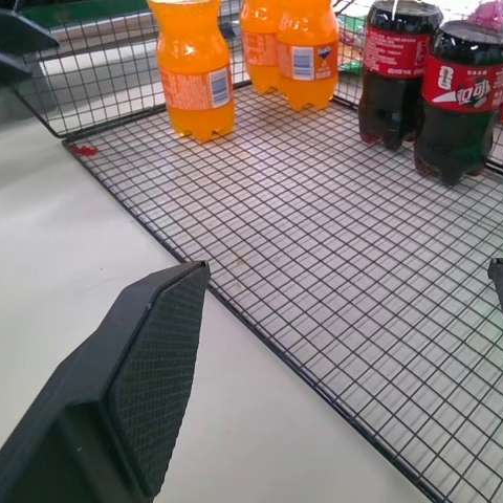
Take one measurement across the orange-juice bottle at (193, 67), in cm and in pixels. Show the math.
True size ≈ 6.0 cm
Edges: (160, 73), (228, 62)
Size in the image = sqrt((228 - 160)^2 + (73 - 62)^2) = 69 px
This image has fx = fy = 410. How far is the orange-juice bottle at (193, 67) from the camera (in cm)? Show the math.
Distance from the camera = focal length * true size / size in the image = 410 * 6.0 / 69 = 35.7 cm
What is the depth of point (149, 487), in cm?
6.5
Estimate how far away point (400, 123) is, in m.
0.360
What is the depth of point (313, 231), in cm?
30.6
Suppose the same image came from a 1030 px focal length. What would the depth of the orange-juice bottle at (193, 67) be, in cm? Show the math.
Distance from the camera = focal length * true size / size in the image = 1030 * 6.0 / 69 = 89.6 cm
